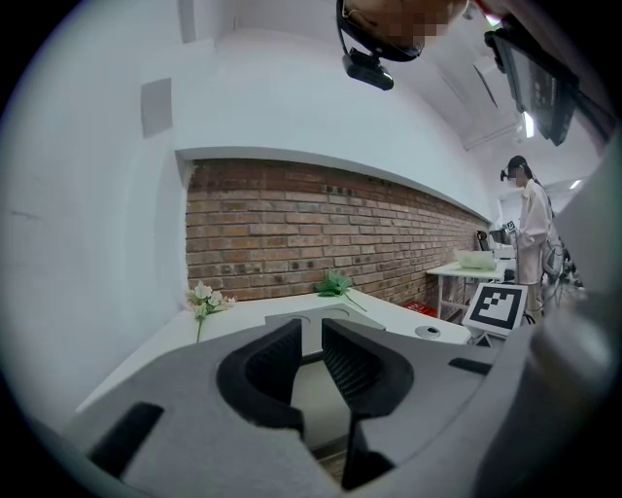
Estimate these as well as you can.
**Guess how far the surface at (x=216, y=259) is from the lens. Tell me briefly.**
About 58.9 cm from the camera.

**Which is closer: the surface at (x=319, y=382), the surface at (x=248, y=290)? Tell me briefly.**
The surface at (x=319, y=382), it seems.

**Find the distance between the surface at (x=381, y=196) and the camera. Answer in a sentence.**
I'd say 93.5 cm.

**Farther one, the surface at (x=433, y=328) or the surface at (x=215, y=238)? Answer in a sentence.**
The surface at (x=215, y=238) is farther.

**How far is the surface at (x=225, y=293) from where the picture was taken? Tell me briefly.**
59.3 cm.

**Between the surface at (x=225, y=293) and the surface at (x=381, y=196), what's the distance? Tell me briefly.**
approx 109.5 cm

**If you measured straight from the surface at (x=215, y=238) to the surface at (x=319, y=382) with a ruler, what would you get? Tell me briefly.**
roughly 65.7 cm

